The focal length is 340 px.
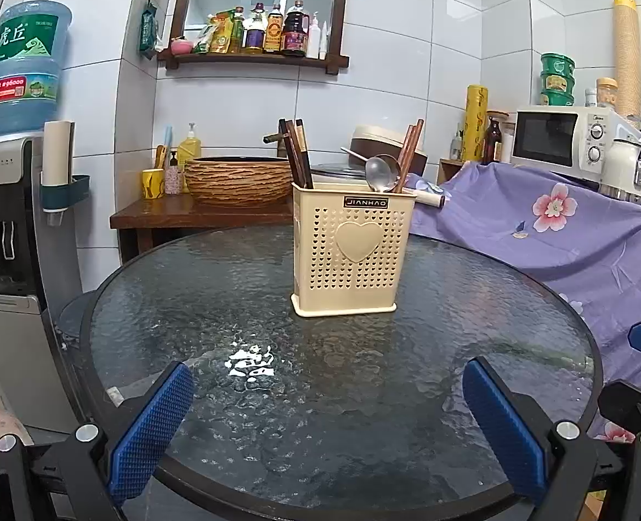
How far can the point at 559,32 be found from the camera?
972 mm

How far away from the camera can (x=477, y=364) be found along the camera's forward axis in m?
0.101

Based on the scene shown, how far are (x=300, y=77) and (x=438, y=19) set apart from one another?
2.488 ft

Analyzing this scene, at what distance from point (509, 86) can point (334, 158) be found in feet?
2.864

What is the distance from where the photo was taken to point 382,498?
182 mm

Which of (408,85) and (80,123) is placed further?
(408,85)

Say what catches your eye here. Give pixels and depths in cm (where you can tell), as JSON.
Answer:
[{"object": "purple floral cloth", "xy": [604, 246], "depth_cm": 60.6}, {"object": "metal ladle", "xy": [375, 169], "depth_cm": 41.2}, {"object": "water dispenser", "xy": [1, 246]}, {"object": "cream holder", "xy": [350, 249], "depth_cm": 39.5}, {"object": "round glass table", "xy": [330, 390]}]

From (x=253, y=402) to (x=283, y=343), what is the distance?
9.9cm

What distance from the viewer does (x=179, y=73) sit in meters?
1.147

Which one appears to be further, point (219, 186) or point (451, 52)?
point (451, 52)

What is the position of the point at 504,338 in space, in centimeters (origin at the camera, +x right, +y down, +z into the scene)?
(24.0, 10.2, 38.6)

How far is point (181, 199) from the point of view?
3.575ft

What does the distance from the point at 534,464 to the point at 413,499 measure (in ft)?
0.552

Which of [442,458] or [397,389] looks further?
[397,389]

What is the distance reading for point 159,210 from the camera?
941 mm

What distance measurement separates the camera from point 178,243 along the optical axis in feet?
2.170

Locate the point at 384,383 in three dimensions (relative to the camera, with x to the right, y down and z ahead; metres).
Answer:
(0.061, 0.118, 0.305)

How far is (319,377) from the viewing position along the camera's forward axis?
1.011ft
